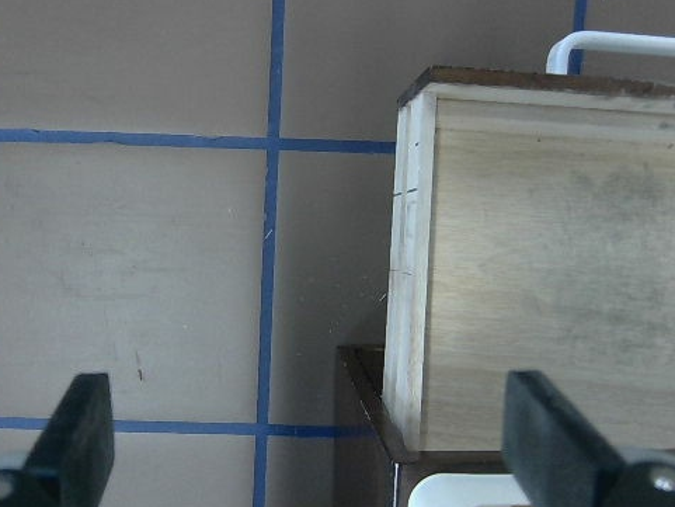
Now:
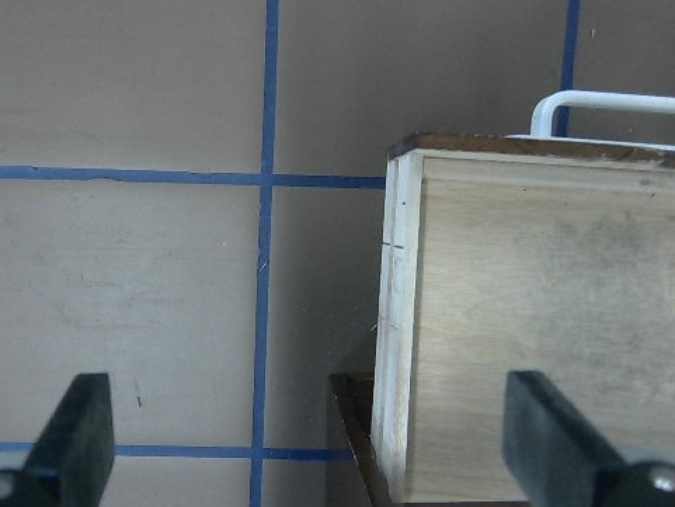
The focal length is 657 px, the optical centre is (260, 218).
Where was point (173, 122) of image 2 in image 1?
[178, 85]
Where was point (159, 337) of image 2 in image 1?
[161, 307]
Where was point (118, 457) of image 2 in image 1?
[118, 435]
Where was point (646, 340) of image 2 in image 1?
[667, 295]
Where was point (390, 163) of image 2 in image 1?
[402, 110]
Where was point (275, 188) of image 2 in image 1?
[282, 153]
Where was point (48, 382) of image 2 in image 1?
[46, 354]
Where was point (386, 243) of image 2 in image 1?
[398, 193]
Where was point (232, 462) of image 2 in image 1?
[236, 439]
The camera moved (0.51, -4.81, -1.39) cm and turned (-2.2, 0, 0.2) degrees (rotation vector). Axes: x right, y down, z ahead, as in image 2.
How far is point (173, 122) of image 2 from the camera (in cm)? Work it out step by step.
In image 1: (178, 85)
Lens distortion: small
With the camera's turn undone = (178, 85) rotated by (2.2, 0, -0.2) degrees = (177, 59)
Parallax in y = 59 − 122 = -63 px
Pixels from centre = 59 − 218 = -159 px
Depth = (focal length × move down − pixels from centre × move ahead) ÷ parallax = (657 × (-4.81) − (-159) × (-1.39)) ÷ (-63) = (-3160.17 − 221.01) ÷ (-63) = -3381.18 ÷ (-63) = 53.7 cm
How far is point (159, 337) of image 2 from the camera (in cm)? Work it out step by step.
In image 1: (161, 307)
Lens distortion: small
With the camera's turn undone = (161, 307) rotated by (2.2, 0, -0.2) degrees = (162, 282)
Parallax in y = 282 − 337 = -55 px
Pixels from centre = 282 − 218 = 64 px
Depth = (focal length × move down − pixels from centre × move ahead) ÷ parallax = (657 × (-4.81) − 64 × (-1.39)) ÷ (-55) = (-3160.17 − (-88.96)) ÷ (-55) = -3071.21 ÷ (-55) = 55.8 cm
